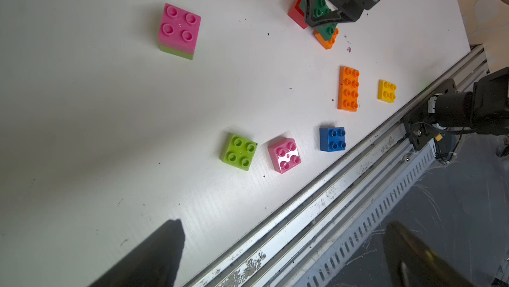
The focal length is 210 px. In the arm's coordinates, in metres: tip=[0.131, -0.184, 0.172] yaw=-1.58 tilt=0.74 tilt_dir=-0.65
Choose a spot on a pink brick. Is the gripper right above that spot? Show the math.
Pink brick: pixel (180, 22)
Going straight down, the gripper lands at: (215, 174)
Offset right in the image: about -0.043 m
Offset up in the image: about 0.140 m
Image right, in the arm's axes = (cos(yaw), sin(yaw)) = (cos(-1.58), sin(-1.58)) = (-0.009, -1.000)
Image up, in the arm's axes = (-sin(yaw), cos(yaw)) = (1.000, -0.009)
Move = offset right * image right + offset up * image up = -0.043 * (-0.009, -1.000) + 0.140 * (1.000, -0.009) = (0.140, 0.042) m
Goal = tip + move = (0.131, -0.184) + (0.140, 0.042) = (0.271, -0.142) m
Distance to move = sqrt(0.140^2 + 0.042^2) = 0.146 m
Lined up (within 0.02 m)? 0.146 >= 0.02, so no
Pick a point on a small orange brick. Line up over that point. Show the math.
Small orange brick: pixel (349, 74)
Going straight down, the gripper lands at: (215, 174)
Offset right in the image: about 0.195 m
Offset up in the image: about 0.130 m
Image right, in the arm's axes = (cos(yaw), sin(yaw)) = (cos(-1.58), sin(-1.58)) = (-0.009, -1.000)
Image up, in the arm's axes = (-sin(yaw), cos(yaw)) = (1.000, -0.009)
Move = offset right * image right + offset up * image up = 0.195 * (-0.009, -1.000) + 0.130 * (1.000, -0.009) = (0.128, -0.196) m
Goal = tip + move = (0.131, -0.184) + (0.128, -0.196) = (0.259, -0.380) m
Distance to move = sqrt(0.128^2 + (-0.196)^2) = 0.234 m
Already lined up (within 0.02 m)? 0.234 >= 0.02, so no
